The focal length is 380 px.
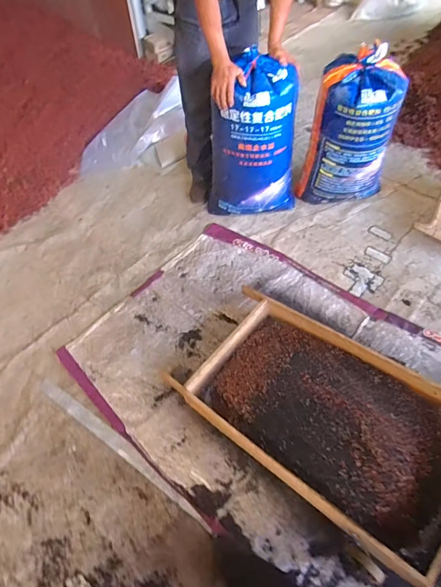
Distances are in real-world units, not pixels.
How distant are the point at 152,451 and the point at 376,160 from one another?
144.1 centimetres

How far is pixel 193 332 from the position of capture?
152.4 centimetres

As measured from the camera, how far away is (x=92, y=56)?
2422mm

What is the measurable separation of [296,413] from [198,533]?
1.504 feet

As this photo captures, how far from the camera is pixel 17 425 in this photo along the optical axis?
134.8 centimetres

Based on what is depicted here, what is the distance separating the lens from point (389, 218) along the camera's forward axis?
68.36 inches

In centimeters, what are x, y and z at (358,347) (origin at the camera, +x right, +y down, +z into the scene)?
(46.6, 18.4, 128.6)

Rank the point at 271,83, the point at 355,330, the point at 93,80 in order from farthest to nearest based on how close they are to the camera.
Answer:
the point at 93,80 → the point at 355,330 → the point at 271,83

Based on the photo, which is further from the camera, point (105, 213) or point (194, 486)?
point (105, 213)

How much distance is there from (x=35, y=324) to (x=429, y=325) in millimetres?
1572

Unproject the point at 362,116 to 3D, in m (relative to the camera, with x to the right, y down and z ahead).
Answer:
(0.532, -0.662, 1.429)

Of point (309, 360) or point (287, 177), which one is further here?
point (287, 177)

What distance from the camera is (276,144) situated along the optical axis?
59.69 inches

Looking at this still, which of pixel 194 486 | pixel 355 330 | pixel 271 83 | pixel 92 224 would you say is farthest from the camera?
pixel 92 224

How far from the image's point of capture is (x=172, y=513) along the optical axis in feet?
3.831

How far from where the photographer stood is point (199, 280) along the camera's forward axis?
65.34 inches

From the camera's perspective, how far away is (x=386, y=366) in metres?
1.235

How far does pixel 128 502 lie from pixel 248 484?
382mm

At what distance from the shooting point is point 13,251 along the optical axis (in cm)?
179.7

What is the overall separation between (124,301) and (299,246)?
0.814 m

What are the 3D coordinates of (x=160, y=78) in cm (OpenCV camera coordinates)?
(-37.3, -134.0, 237.3)

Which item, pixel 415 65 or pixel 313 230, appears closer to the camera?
pixel 313 230

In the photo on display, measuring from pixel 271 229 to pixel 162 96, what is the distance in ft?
3.652
